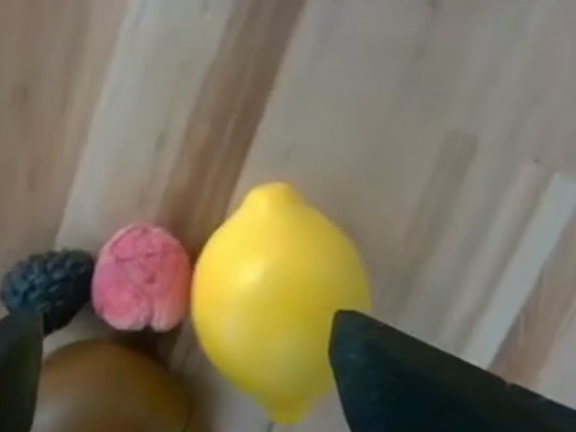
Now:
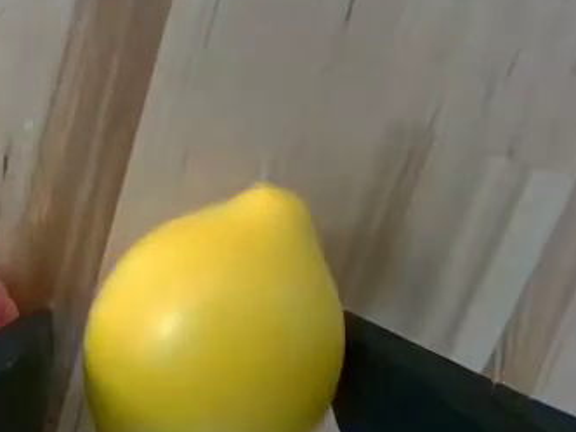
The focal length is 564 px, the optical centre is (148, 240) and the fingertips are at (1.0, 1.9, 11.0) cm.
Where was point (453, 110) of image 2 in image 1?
[492, 126]
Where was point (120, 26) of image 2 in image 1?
[254, 50]
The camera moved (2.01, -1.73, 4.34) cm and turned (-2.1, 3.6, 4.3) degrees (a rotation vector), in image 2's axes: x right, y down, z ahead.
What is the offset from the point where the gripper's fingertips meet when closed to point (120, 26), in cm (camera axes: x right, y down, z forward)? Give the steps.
In image 1: (254, 50)
Lens distortion: small
With the camera's turn undone = (254, 50) rotated by (2.1, -3.6, -4.3) degrees = (204, 22)
Parallax in x = 204 - 120 = 84 px
Pixels from centre = 204 - 148 = 56 px
Depth = (focal length · move right - pixels from centre · move ahead) / parallax = (564 · 2.01 - 56 · 4.34) / 84 = (1133.64 - 243.04) / 84 = 890.6 / 84 = 10.6 cm
Right of the camera = (x - centre x) · depth / focal length = (120 - 148) · 10.6 / 564 = -0.5 cm
Down from the camera = (y - centre y) · depth / focal length = (26 - 240) · 10.6 / 564 = -4.0 cm
From the fingertips = (right, down, depth) - fingertips = (-0.5, -4.0, 10.6) - (1.0, 1.9, 11.0) = (-1.5, -5.9, -0.4) cm
Between the fingers? no
